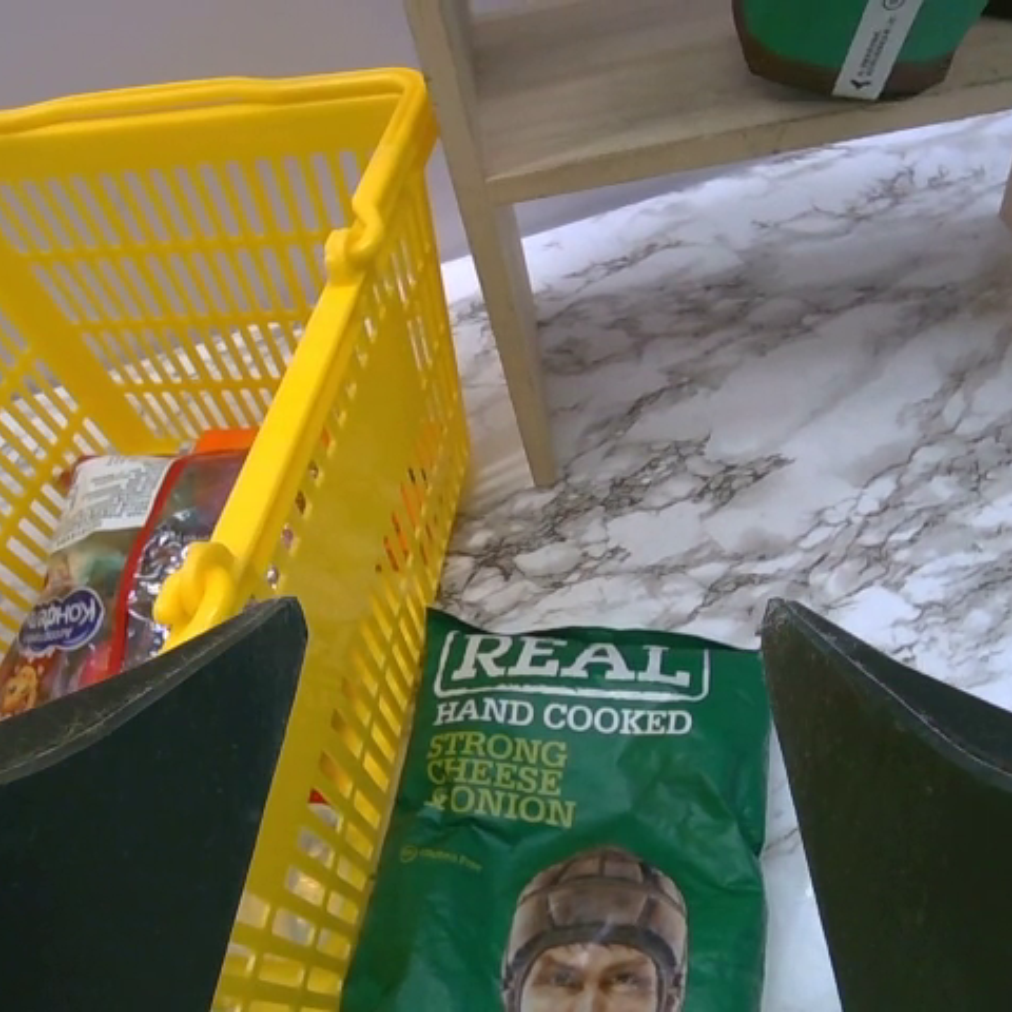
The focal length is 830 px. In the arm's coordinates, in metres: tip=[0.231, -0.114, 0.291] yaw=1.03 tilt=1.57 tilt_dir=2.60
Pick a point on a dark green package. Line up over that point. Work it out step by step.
Dark green package: at (570, 865)
Spot straight below the gripper: (632, 929)
Gap right in the image ~ -0.026 m
Gap up in the image ~ 0.029 m
Image right, in the arm's axes = (cos(yaw), sin(yaw)) = (cos(1.03), sin(1.03)) = (0.515, 0.857)
Image up, in the arm's axes = (-sin(yaw), cos(yaw)) = (-0.857, 0.515)
Move = gap right * image right + gap up * image up = -0.026 * (0.515, 0.857) + 0.029 * (-0.857, 0.515) = (-0.038, -0.007) m
New position = tip + move = (0.231, -0.114) + (-0.038, -0.007) = (0.193, -0.121) m
Distance to move = sqrt((-0.038)**2 + (-0.007)**2) = 0.039 m
Already lined up (within 0.02 m)? 0.039 >= 0.02, so no
